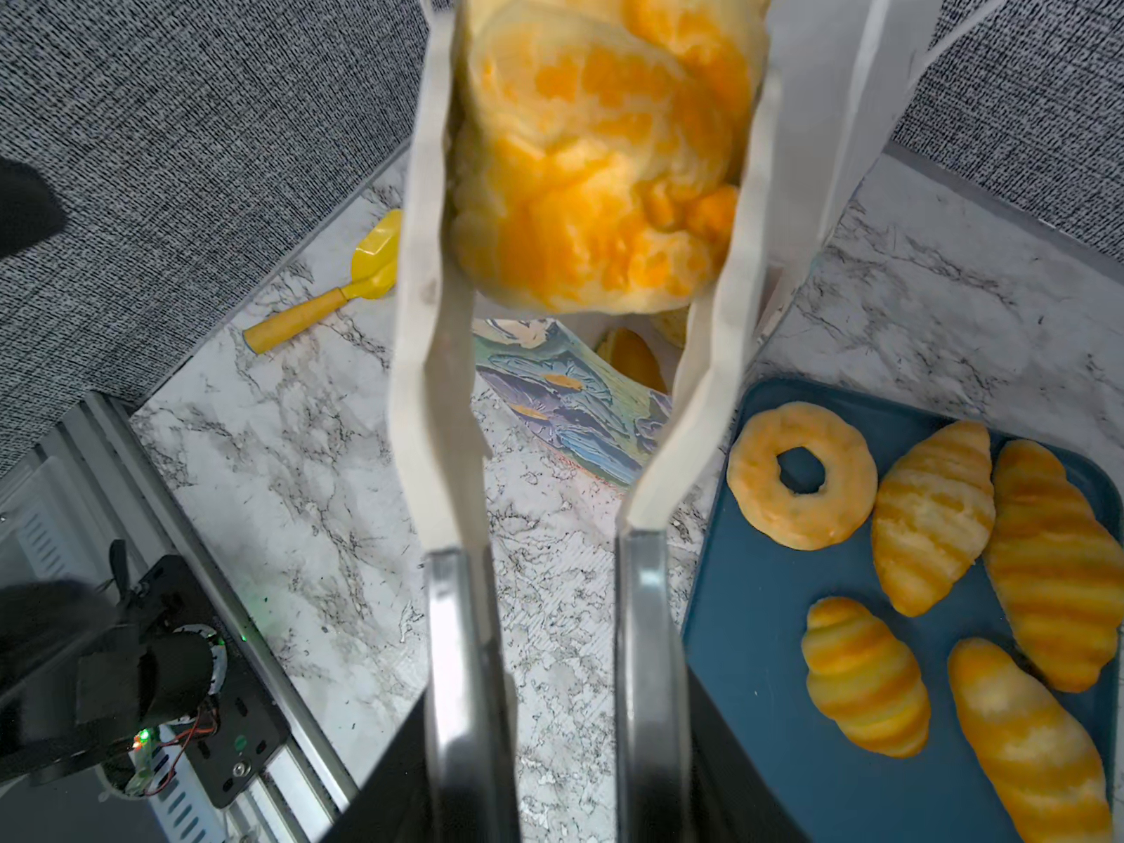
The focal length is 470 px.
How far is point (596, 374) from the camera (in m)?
0.170
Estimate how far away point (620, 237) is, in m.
0.082
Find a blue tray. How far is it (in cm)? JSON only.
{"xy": [862, 797], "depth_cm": 31.7}
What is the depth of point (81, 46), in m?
0.372
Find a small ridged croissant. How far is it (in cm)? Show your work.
Location: (866, 689)
Opposite edges: (828, 717), (902, 642)
Size in pixels = √((902 - 828)² + (717 - 642)²) = 105 px
Real size ≈ 6.6 cm
Distance from the camera = focal length · real size / size in pixels = 470 · 6.6 / 105 = 29.5 cm
